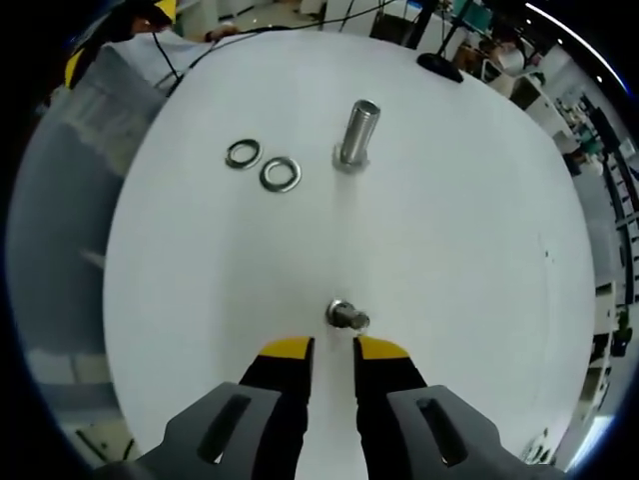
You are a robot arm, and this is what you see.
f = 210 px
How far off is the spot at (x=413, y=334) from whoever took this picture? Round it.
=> About 15 centimeters
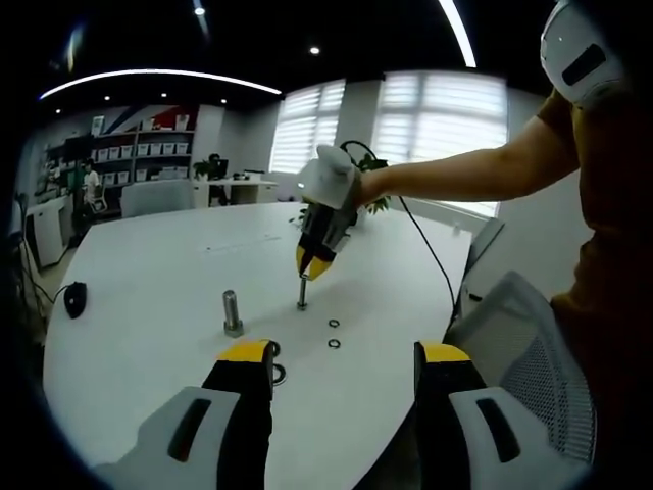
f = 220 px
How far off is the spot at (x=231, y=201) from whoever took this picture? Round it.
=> About 268 centimeters
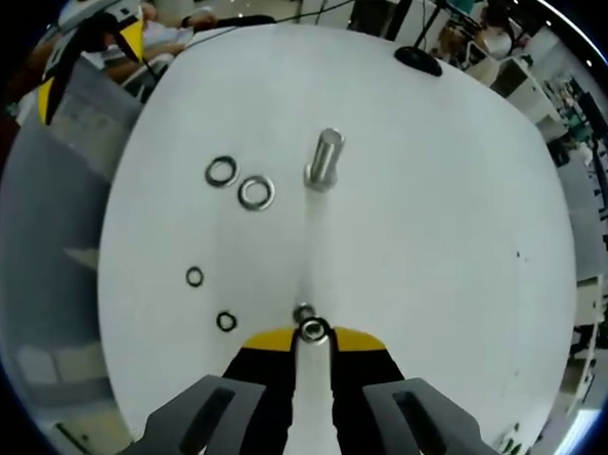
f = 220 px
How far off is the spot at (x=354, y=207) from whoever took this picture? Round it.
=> About 20 centimeters
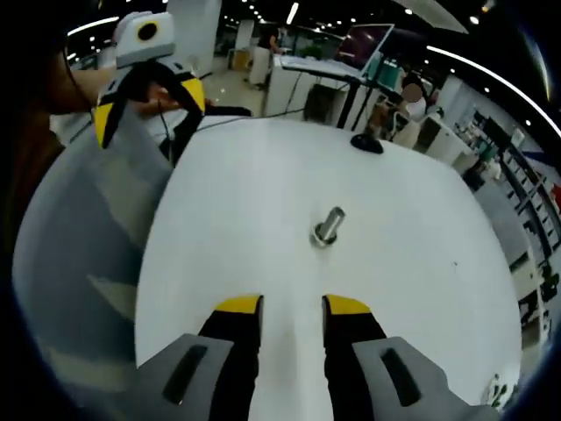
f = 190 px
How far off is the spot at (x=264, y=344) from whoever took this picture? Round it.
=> About 17 centimeters
